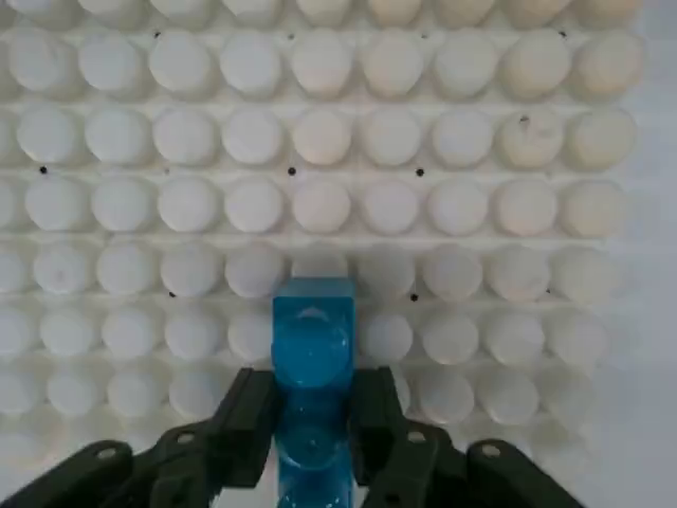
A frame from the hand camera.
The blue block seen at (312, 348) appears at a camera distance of 130 millimeters.
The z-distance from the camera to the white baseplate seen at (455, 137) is 181 millimeters.
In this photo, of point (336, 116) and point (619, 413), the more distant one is point (619, 413).
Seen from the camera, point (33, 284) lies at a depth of 203 millimeters.
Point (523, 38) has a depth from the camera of 177 millimeters.
